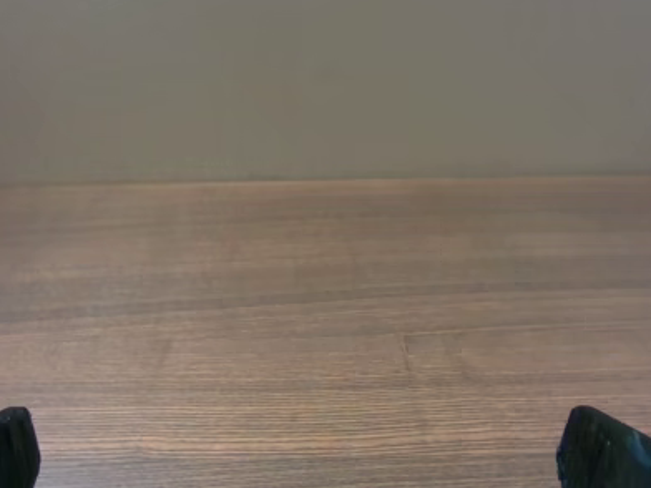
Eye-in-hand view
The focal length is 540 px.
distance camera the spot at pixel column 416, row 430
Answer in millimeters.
About 314 millimeters
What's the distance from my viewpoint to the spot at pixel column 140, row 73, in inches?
About 22 inches
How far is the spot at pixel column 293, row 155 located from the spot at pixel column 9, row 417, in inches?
About 22 inches
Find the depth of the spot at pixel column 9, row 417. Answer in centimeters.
About 8 centimeters
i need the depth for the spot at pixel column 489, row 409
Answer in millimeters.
About 329 millimeters
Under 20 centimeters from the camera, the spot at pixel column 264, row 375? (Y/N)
N
